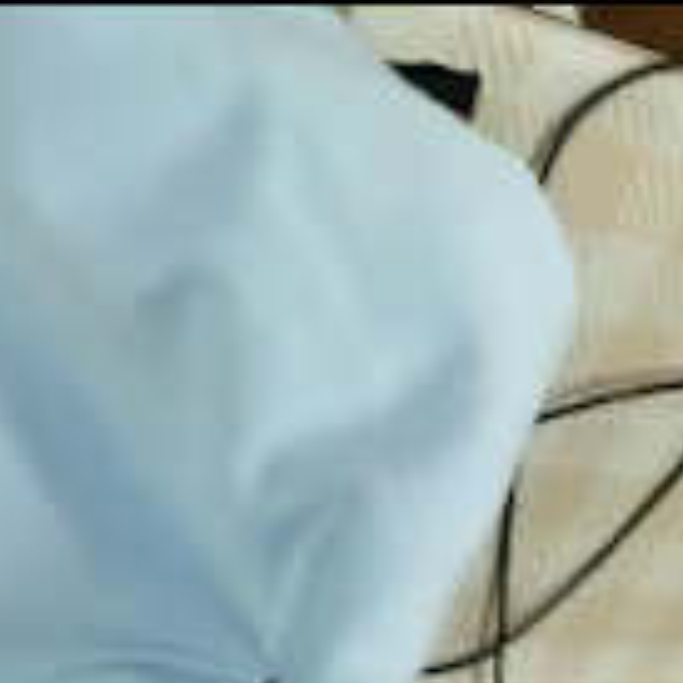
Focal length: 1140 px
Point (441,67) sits 39 centimeters from the camera.
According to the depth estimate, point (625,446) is 52 centimeters from the camera.
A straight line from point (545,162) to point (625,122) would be 3 centimeters long.
